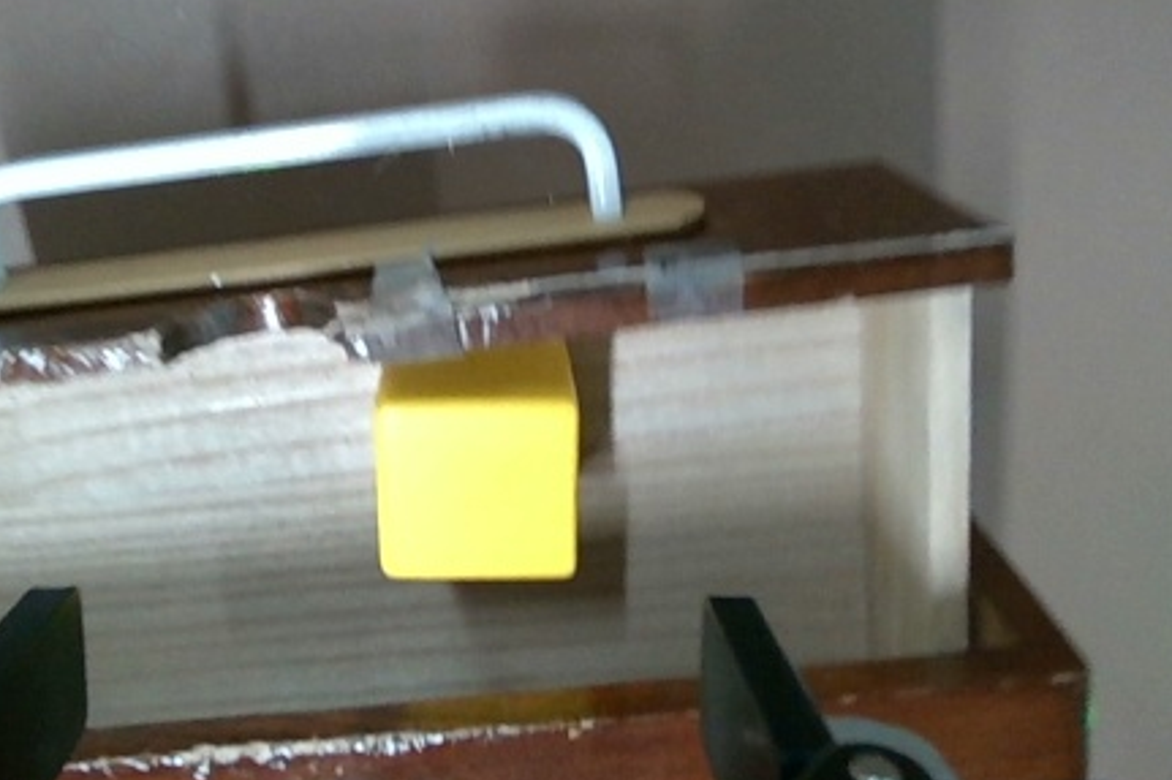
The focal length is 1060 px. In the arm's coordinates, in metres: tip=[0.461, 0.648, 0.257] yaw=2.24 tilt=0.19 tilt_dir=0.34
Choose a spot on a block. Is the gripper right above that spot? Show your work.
Block: at (479, 457)
Going straight down, the gripper lands at: (450, 347)
Gap right in the image ~ 0.008 m
Gap up in the image ~ -0.020 m
Image right, in the arm's axes = (cos(yaw), sin(yaw)) = (cos(2.24), sin(2.24)) = (-0.620, 0.784)
Image up, in the arm's axes = (-sin(yaw), cos(yaw)) = (-0.784, -0.620)
Move = gap right * image right + gap up * image up = 0.008 * (-0.620, 0.784) + (-0.020) * (-0.784, -0.620) = (0.011, 0.019) m
New position = tip + move = (0.461, 0.648) + (0.011, 0.019) = (0.472, 0.667) m
Distance to move = sqrt(0.011**2 + 0.019**2) = 0.022 m
Lined up (within 0.02 m)? 0.022 >= 0.02, so no
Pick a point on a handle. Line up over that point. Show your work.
Handle: at (276, 150)
Going straight down, the gripper lands at: (450, 347)
Gap right in the image ~ -0.040 m
Gap up in the image ~ 0.054 m
Image right, in the arm's axes = (cos(yaw), sin(yaw)) = (cos(2.24), sin(2.24)) = (-0.620, 0.784)
Image up, in the arm's axes = (-sin(yaw), cos(yaw)) = (-0.784, -0.620)
Move = gap right * image right + gap up * image up = -0.040 * (-0.620, 0.784) + 0.054 * (-0.784, -0.620) = (-0.018, -0.065) m
New position = tip + move = (0.461, 0.648) + (-0.018, -0.065) = (0.443, 0.583) m
Distance to move = sqrt((-0.018)**2 + (-0.065)**2) = 0.067 m
Lined up before the move (within 0.02 m)? 0.067 >= 0.02, so no
